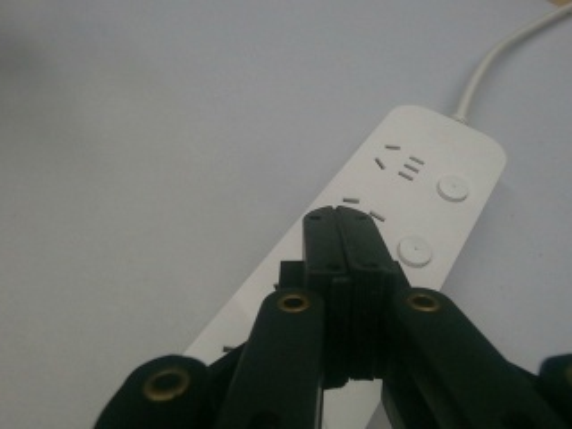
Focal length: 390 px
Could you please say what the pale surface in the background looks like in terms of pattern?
Plain, with no pattern
I'm trying to tell which is farther from the camera, the point at (45, 45) or the point at (465, 288).
the point at (45, 45)
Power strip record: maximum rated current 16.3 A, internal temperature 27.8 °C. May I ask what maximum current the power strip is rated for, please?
16.3 A
Identify whichever of the point at (229, 27) and the power strip located at (440, 161) lies farther from the camera.
the point at (229, 27)
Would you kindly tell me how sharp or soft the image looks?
Slightly soft and grainy
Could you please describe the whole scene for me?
A closed black gripper with brass-coloured fittings reaches in from the bottom of the view, in front of a white power strip. The power strip has slotted sockets and round buttons, and a white cable runs from its end toward the upper right. It all sits on a plain, pale surface.
